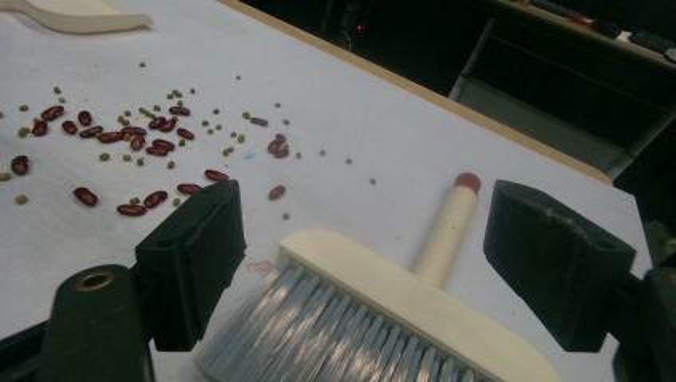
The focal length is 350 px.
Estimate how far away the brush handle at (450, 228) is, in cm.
25.7
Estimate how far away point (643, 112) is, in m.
1.353
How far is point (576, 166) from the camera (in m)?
0.475
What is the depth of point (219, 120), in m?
0.300
